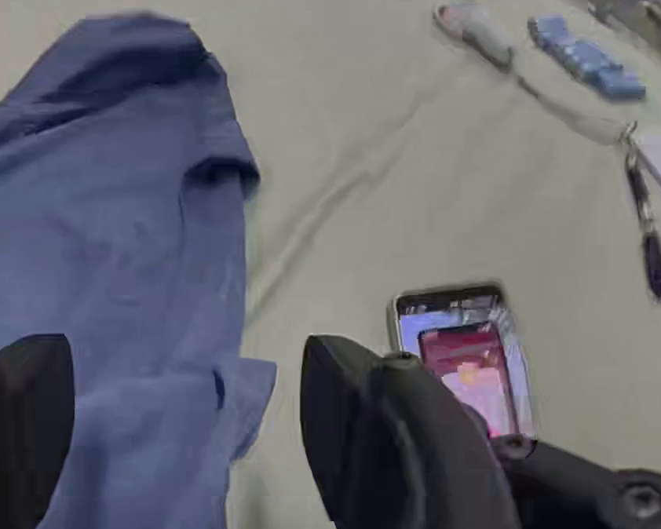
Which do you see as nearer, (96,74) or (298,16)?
(96,74)

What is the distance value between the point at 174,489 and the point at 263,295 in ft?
0.397

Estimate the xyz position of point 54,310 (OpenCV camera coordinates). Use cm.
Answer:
(-16.1, 3.6, 23.5)

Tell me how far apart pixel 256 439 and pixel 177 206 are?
15.8 centimetres

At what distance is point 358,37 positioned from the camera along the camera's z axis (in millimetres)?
448

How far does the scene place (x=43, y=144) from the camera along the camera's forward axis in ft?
0.980

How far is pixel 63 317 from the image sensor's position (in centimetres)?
23.5

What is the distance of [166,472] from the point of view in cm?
19.5

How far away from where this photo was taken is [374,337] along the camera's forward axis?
0.260 m

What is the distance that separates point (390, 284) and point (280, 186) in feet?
0.345

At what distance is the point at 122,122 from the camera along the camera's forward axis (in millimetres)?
327

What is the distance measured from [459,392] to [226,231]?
17.0 centimetres

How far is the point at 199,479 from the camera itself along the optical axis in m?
0.197

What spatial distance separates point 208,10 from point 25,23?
272mm

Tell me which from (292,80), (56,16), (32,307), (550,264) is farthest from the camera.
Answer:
(56,16)

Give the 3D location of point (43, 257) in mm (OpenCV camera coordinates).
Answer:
(-183, 3, 250)

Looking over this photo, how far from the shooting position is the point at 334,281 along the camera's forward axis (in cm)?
27.7

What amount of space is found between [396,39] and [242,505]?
0.450m

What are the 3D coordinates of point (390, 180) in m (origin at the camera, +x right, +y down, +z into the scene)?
(0.045, -0.060, 0.328)

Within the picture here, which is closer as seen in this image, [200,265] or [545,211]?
[200,265]

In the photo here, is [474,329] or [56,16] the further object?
[56,16]

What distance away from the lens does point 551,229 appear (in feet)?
1.022

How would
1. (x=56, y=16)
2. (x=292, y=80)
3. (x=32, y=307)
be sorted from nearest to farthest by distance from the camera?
1. (x=32, y=307)
2. (x=292, y=80)
3. (x=56, y=16)
